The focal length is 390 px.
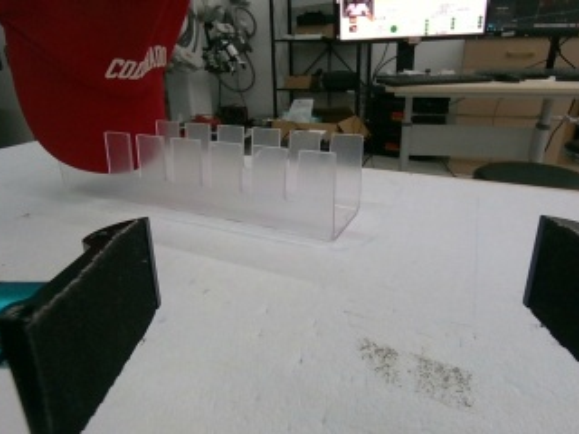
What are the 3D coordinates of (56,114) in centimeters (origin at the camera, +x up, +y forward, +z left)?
(8.9, 34.3, 20.1)

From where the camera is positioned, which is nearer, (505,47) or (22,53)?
(22,53)

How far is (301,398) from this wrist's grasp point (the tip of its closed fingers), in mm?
86

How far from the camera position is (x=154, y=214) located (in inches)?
13.65

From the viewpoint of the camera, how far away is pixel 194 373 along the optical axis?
0.18 meters

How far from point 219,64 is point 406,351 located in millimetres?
3231

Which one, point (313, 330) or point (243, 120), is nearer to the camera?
point (313, 330)

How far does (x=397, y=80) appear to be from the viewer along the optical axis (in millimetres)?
1413

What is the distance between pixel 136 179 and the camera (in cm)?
35.9

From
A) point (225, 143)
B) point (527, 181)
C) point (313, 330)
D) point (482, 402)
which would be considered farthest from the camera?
point (527, 181)

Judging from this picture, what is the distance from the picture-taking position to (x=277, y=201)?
0.30 metres

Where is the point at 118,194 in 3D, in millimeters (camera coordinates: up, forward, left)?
(22, 381, 164)

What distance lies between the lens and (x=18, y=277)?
0.844 ft

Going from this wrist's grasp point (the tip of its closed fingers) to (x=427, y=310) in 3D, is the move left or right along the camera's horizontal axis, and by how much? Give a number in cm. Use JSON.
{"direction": "right", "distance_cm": 6.4}

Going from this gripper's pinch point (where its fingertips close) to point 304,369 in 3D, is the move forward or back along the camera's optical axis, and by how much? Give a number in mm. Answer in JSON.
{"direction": "forward", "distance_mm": 65}

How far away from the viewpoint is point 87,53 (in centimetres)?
31.4

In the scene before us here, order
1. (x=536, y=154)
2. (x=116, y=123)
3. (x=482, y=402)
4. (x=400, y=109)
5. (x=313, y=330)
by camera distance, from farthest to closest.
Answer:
(x=400, y=109) → (x=536, y=154) → (x=116, y=123) → (x=313, y=330) → (x=482, y=402)

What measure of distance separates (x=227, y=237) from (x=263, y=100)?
3.46 metres

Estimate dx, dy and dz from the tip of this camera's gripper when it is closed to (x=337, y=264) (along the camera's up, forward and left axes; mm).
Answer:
(-25, 148, -20)

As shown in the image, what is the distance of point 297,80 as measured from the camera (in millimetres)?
3326

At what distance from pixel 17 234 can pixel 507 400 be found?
1.148ft

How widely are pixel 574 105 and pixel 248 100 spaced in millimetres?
2546

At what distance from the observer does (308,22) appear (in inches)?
124.75

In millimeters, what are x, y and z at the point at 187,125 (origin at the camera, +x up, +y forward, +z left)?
(90, 390, 101)

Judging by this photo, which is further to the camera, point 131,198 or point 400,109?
point 400,109

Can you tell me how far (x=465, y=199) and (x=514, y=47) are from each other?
2264mm

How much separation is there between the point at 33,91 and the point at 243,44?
10.960 ft
